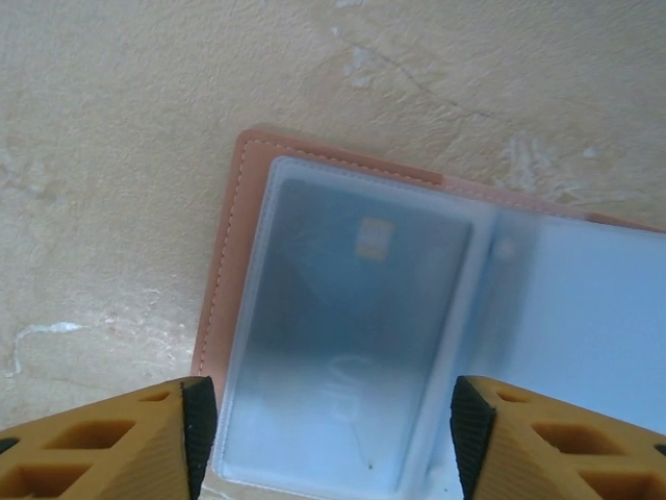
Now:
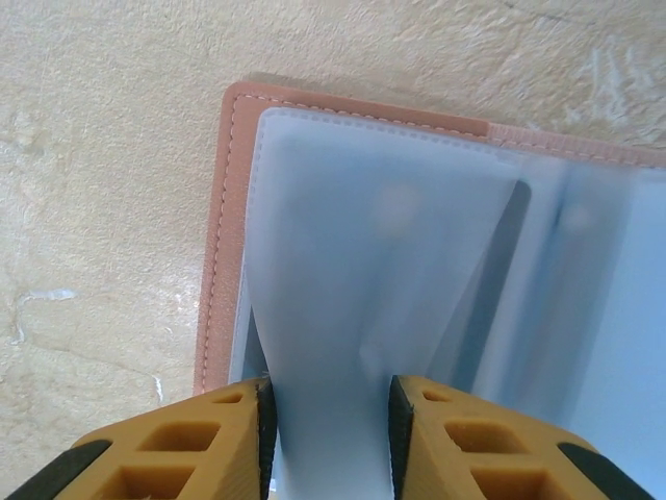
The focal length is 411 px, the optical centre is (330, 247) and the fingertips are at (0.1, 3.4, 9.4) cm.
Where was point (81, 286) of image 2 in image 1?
[85, 320]
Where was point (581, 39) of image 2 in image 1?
[503, 130]
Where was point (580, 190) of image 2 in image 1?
[506, 228]
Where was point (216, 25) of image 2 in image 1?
[226, 101]
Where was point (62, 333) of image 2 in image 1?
[62, 364]
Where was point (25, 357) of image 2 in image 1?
[20, 389]
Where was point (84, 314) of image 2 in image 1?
[87, 345]
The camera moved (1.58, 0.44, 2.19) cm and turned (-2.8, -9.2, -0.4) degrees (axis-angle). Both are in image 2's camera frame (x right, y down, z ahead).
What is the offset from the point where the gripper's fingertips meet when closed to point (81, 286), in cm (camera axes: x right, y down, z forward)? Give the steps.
In image 1: (85, 320)
Lens distortion: small
With the camera's turn undone = (85, 320) rotated by (2.8, 9.2, 0.4) degrees = (168, 293)
Parallax in x = 168 - 81 = 87 px
Pixels from centre = 168 - 330 = -162 px
Depth = (focal length × move right - pixels from centre × move ahead) / parallax = (411 × 1.58 - (-162) × 2.19) / 87 = (649.38 - (-354.78)) / 87 = 1004.16 / 87 = 11.5 cm
Right of the camera = (x - centre x) × depth / focal length = (81 - 330) × 11.5 / 411 = -7.0 cm
Down from the camera = (y - centre y) × depth / focal length = (286 - 247) × 11.5 / 411 = 1.1 cm
Offset = (right, down, depth) - fingertips = (-7.0, 1.1, 11.5) - (0.1, 3.4, 9.4) = (-7.1, -2.3, 2.1) cm
Between the fingers? no
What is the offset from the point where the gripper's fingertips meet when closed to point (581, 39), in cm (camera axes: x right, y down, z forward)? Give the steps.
In image 1: (503, 130)
Lens distortion: small
With the camera's turn undone = (503, 130) rotated by (2.8, 9.2, 0.4) degrees = (592, 98)
Parallax in y = 98 - 39 = 59 px
Pixels from centre = 98 - 247 = -149 px
Depth = (focal length × move down - pixels from centre × move ahead) / parallax = (411 × 0.44 - (-149) × 2.19) / 59 = (180.84 - (-326.31)) / 59 = 507.15 / 59 = 8.6 cm
Right of the camera = (x - centre x) × depth / focal length = (581 - 330) × 8.6 / 411 = 5.3 cm
Down from the camera = (y - centre y) × depth / focal length = (39 - 247) × 8.6 / 411 = -4.4 cm
Offset = (right, down, depth) - fingertips = (5.3, -4.4, 8.6) - (0.1, 3.4, 9.4) = (5.2, -7.8, -0.8) cm
Between the fingers? no
